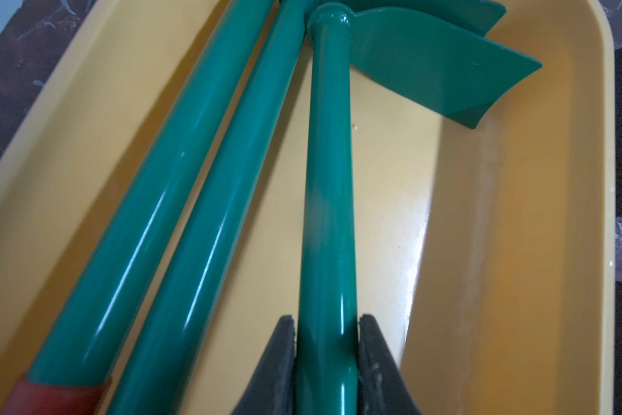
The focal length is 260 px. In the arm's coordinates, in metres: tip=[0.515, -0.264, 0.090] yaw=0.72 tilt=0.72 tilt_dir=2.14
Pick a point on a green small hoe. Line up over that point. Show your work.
Green small hoe: pixel (328, 191)
Going straight down, the gripper lands at: (328, 329)
Offset right in the picture ≈ 0.000 m
Offset up in the picture ≈ 0.048 m
Picture right, in the arm's axes = (cos(yaw), sin(yaw)) = (cos(0.72), sin(0.72)) = (0.752, 0.659)
Picture up, in the arm's axes = (-sin(yaw), cos(yaw)) = (-0.659, 0.752)
Move = offset right * picture right + offset up * picture up = 0.000 * (0.752, 0.659) + 0.048 * (-0.659, 0.752) = (-0.032, 0.036) m
New position = tip + move = (0.515, -0.264) + (-0.032, 0.036) = (0.483, -0.228) m
Distance to move = sqrt((-0.032)^2 + 0.036^2) = 0.048 m
Already lined up (within 0.02 m)? 0.048 >= 0.02, so no
